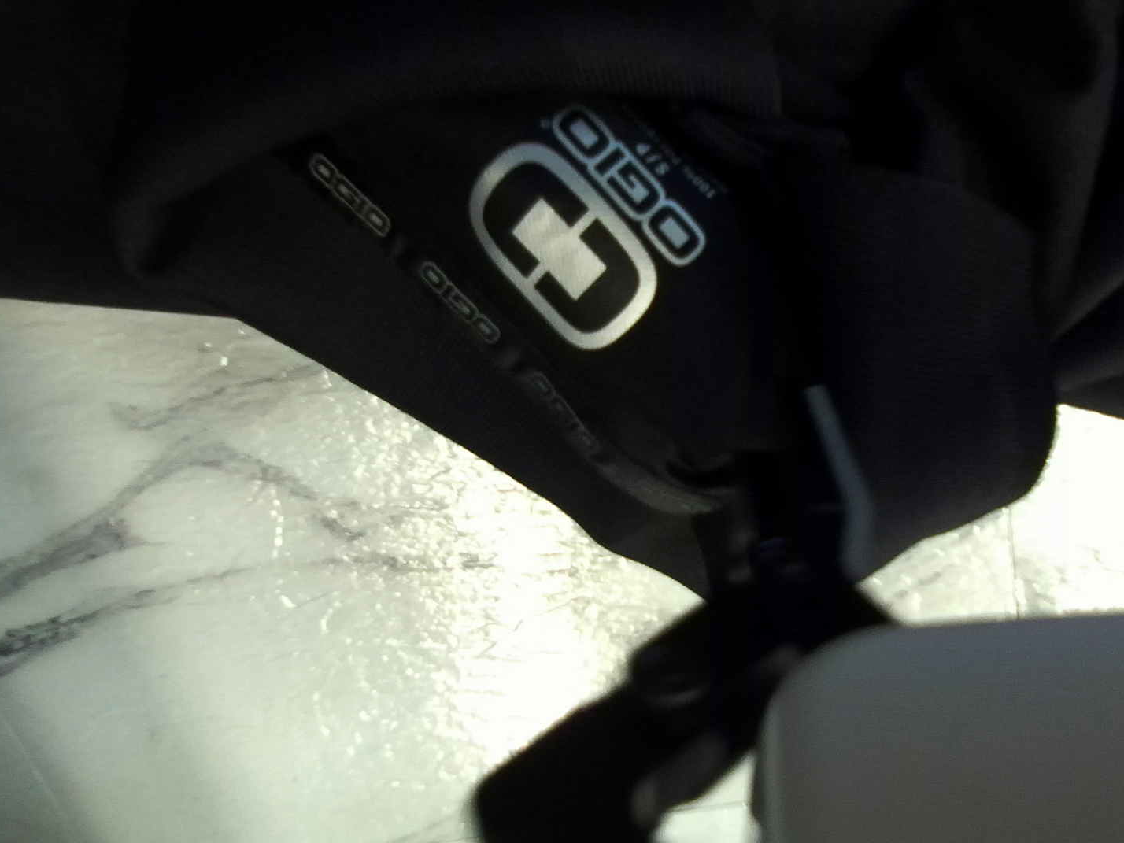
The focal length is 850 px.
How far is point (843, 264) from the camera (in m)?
0.14
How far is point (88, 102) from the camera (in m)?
0.19
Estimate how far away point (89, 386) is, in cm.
22.2
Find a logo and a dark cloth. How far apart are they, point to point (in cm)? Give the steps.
Logo: pixel (560, 242), depth ~ 15.3 cm
Dark cloth: pixel (1064, 183), depth ~ 15.8 cm
Offset in the image plane ~ 9.4 cm
Depth offset = 15.8 - 15.3 = 0.5 cm
Total distance = sqrt(offset in the image plane**2 + depth offset**2) = sqrt(9.4**2 + 0.5**2) = 9.4 cm
